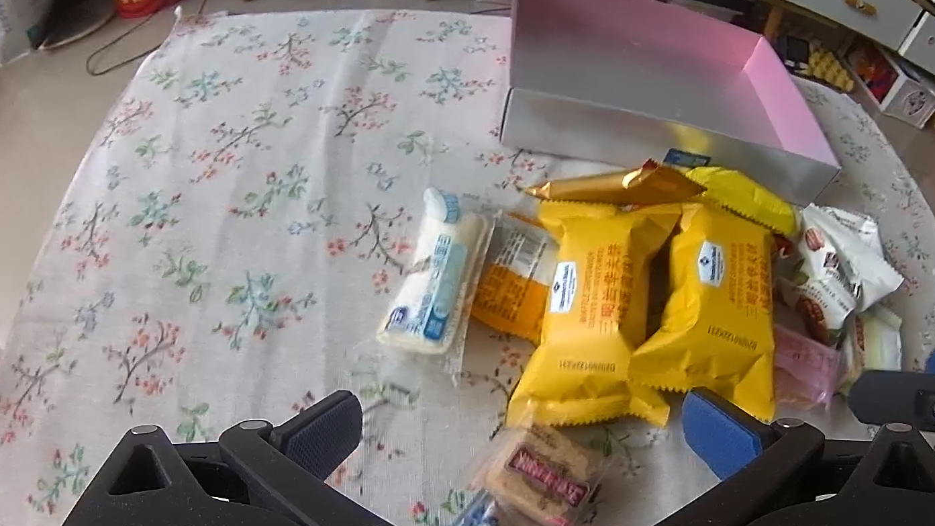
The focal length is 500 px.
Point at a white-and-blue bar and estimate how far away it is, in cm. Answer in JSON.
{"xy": [435, 293], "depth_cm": 22.7}
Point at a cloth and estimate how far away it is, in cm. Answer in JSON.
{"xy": [210, 185], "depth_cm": 26.9}
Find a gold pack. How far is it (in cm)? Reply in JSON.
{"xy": [619, 185], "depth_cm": 23.3}
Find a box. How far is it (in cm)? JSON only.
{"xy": [660, 145], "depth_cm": 31.2}
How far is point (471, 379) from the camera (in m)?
0.236
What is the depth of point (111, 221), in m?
0.240
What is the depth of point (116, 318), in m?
0.211
